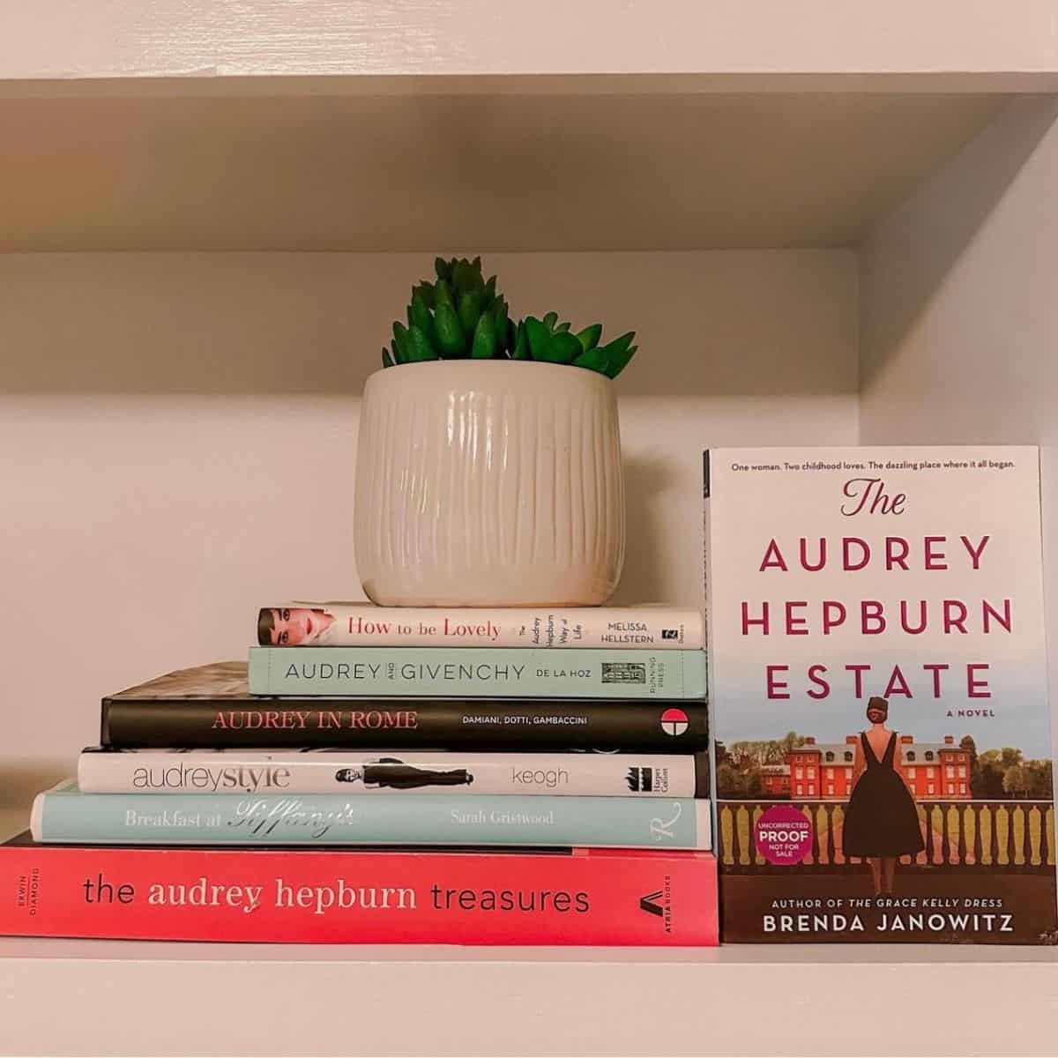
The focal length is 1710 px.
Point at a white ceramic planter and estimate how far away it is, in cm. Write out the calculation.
Position in the image: (488, 485)
Edges: (356, 480), (623, 491)
Size in pixels = √((623 − 356)² + (491 − 480)²) = 267 px
Actual size ≈ 11.7 cm
Distance = focal length × actual size / size in pixels = 1710 × 11.7 / 267 = 74.9 cm
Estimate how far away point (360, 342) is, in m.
0.94
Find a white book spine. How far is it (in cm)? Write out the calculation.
Position in the image: (382, 771)
Edges: (78, 771), (695, 776)
Size in pixels = √((695 − 78)² + (776 − 771)²) = 617 px
Actual size ≈ 24.0 cm
Distance = focal length × actual size / size in pixels = 1710 × 24.0 / 617 = 66.5 cm
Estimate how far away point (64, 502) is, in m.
0.93
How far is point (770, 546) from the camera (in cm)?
67.1
